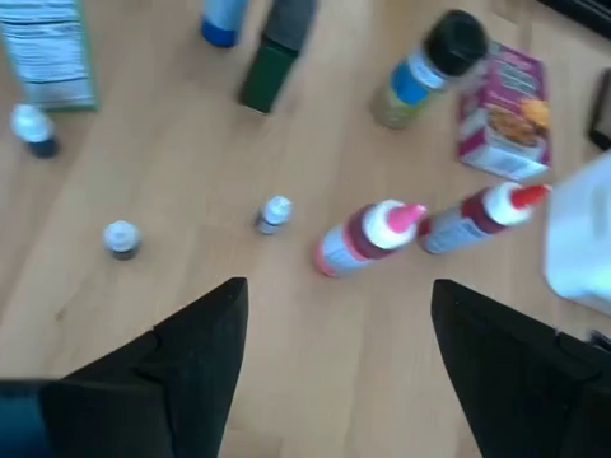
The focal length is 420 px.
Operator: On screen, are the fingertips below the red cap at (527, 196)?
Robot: yes
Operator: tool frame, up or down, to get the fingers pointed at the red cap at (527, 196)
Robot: down
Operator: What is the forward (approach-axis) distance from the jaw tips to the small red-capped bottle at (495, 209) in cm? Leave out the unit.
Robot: 17.5
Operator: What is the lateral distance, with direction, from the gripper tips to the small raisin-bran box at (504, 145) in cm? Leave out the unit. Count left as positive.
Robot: -16.7
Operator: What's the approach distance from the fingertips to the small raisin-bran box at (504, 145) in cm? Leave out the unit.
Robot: 27.8
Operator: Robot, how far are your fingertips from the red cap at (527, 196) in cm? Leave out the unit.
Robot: 21.4
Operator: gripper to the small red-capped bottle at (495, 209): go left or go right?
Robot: right
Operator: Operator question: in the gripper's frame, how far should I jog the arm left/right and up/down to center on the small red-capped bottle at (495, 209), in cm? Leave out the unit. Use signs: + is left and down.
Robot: [-11.9, 3.3]
